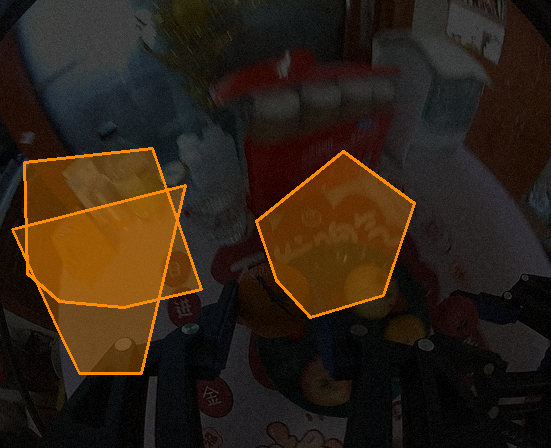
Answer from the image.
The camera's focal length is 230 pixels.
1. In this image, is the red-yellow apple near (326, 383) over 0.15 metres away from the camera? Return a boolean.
true
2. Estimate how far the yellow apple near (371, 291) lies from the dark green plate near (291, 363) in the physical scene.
0.131 metres
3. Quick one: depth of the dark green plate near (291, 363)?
0.243 metres
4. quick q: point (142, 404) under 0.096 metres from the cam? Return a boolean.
true
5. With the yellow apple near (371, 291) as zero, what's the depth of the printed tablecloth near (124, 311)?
0.050 metres
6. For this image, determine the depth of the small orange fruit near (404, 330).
0.221 metres
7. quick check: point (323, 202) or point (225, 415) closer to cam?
point (225, 415)
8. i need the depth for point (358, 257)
0.313 metres
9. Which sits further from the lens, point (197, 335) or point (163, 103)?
point (163, 103)
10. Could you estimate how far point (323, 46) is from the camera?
0.367 metres
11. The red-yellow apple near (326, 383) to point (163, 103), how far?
0.488 metres
